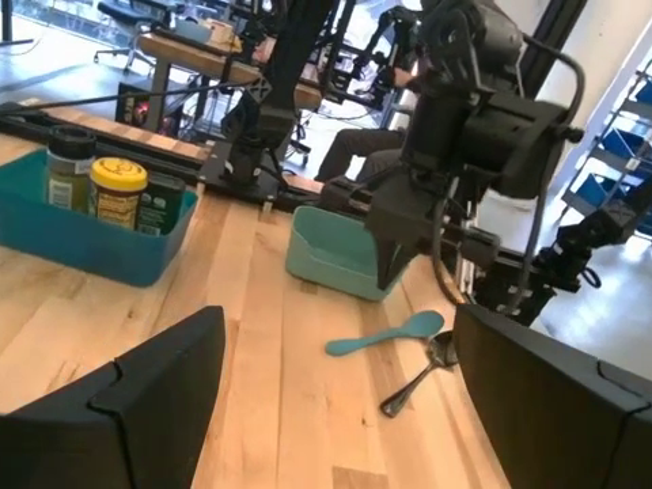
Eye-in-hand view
[request] quick q: point [317, 425] farther from cam than point [605, 64]?
[reply] no
[request] How far from the camera would you say point [45, 250] is? Report lengths in meters. Round it. Tell me briefly.
[reply] In this image, the depth of point [45, 250] is roughly 0.4 m.
[request] Report the depth difference of point [21, 84] with respect to point [334, 409]. Report lengths in meters. Round it. Tell me briefly.
[reply] The depth gap between point [334, 409] and the farther point [21, 84] is 2.6 m.
[request] the camera and point [122, 45] more than 7 m apart?
[reply] no
